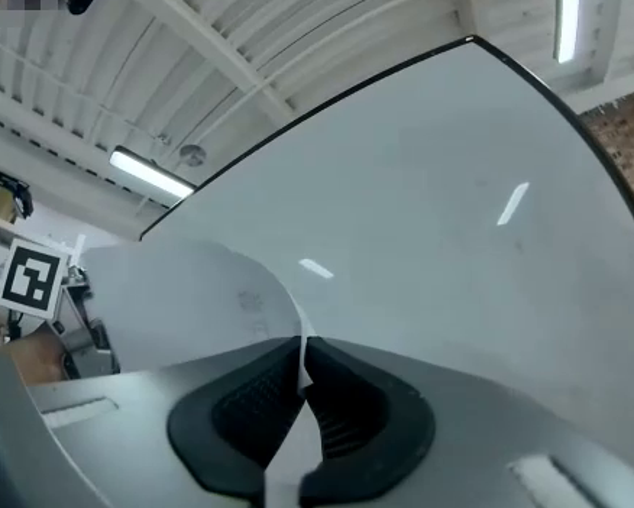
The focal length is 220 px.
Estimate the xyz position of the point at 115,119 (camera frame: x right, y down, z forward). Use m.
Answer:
(-1.679, -1.082, 1.182)

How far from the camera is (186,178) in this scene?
78.89 inches

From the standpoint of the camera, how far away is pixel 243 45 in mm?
984

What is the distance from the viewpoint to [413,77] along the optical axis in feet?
0.948

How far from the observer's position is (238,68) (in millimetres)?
988

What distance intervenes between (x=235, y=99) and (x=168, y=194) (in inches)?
56.92

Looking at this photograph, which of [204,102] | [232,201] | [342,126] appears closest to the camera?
[342,126]

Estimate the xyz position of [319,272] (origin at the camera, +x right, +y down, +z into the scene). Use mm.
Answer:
(3, 25, 286)

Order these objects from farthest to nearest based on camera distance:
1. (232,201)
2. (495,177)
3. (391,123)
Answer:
(232,201) > (391,123) > (495,177)

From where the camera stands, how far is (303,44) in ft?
3.408

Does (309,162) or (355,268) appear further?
(309,162)

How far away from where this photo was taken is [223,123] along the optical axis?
4.949 ft

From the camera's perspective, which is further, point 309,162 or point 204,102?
point 204,102

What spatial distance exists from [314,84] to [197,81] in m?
0.868

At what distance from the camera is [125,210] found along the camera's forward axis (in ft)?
6.310

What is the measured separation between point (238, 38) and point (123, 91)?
3.221ft

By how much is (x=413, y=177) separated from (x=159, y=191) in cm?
268.3

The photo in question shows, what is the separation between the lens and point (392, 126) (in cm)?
28.8

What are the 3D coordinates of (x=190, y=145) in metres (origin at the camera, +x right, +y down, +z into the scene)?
(-0.887, -0.749, 1.271)

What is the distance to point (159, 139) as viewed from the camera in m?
1.490

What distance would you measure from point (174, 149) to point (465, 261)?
7.438 feet

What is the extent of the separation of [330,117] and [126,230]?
107.40 inches
